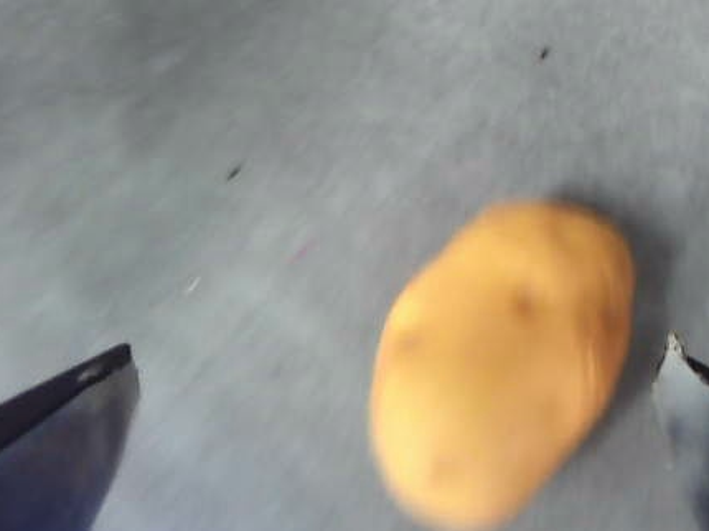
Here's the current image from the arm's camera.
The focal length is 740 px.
[request] What's the camera's distance to the potato located at (502, 360) in centimetres? Roughly is fine. Answer in a sentence.
[reply] Measured from the camera, the potato located at (502, 360) is 19 cm away.
[request] Which sits closer to the camera, the point at (5, 490) or the point at (622, 508), in this frame? Answer in a sentence.
[reply] Of the point at (622, 508) and the point at (5, 490), the one nearer the lens is the point at (5, 490).
[request] Is the point at (439, 439) nearer the camera than the point at (162, 198), or is it the reverse? Answer in a sentence.
[reply] Checking the point at (439, 439) against the point at (162, 198), the one with less depth is the point at (439, 439).
[request] The point at (269, 414) nearer to the lens than the point at (526, 223)?
[reply] no
[request] Estimate the distance from the camera to the point at (98, 502). Answer in centimetres. Roughly is fine. Answer in a sentence.
[reply] The point at (98, 502) has a depth from the camera of 12 cm.
[request] How far are the point at (269, 414) and the potato located at (502, 360) from each other in centimetres? Roughly is fine. Answer in a sentence.
[reply] The distance from the point at (269, 414) to the potato located at (502, 360) is 10 cm.
[request] Compute the norm of the vector from the point at (5, 490) to the point at (439, 439). Answer in centimetres. Roughly is fine. Answer in a sentence.
[reply] The real-world distance between the point at (5, 490) and the point at (439, 439) is approximately 12 cm.
